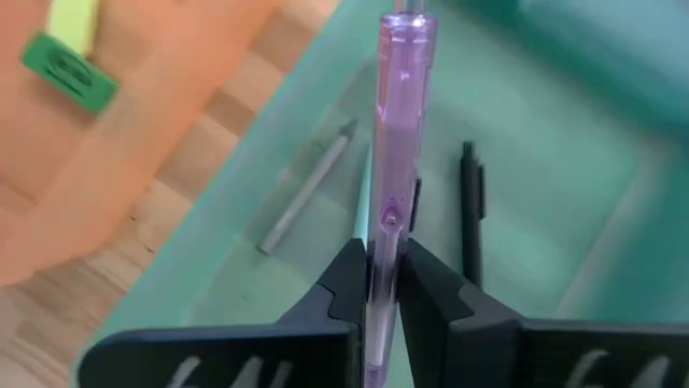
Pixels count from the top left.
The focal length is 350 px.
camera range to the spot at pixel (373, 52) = 20.1cm
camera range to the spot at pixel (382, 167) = 8.1cm
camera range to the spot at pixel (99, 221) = 18.6cm
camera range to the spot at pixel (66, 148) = 18.9cm
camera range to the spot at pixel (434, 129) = 20.0cm
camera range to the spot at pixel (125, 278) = 18.7cm
